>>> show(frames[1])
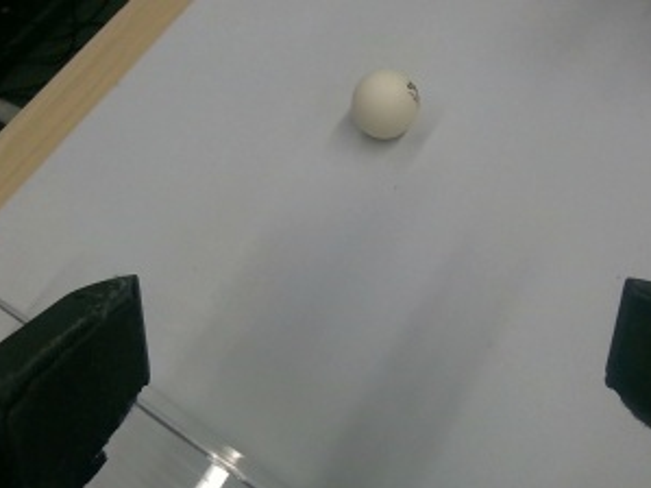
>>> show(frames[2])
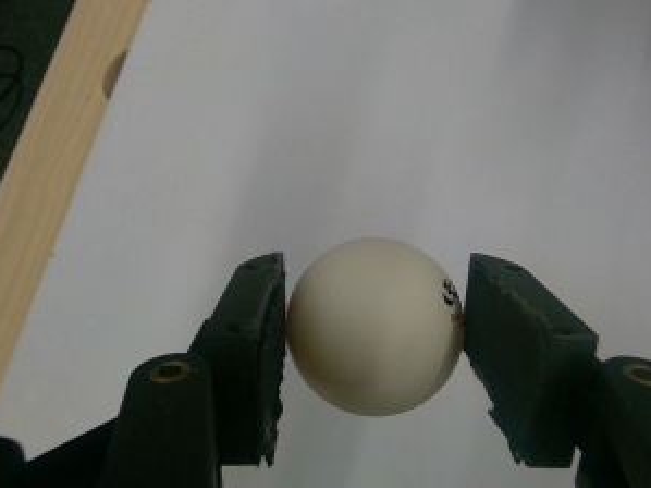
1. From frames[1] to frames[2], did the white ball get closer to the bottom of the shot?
yes
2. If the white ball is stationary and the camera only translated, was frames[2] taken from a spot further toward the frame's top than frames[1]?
yes
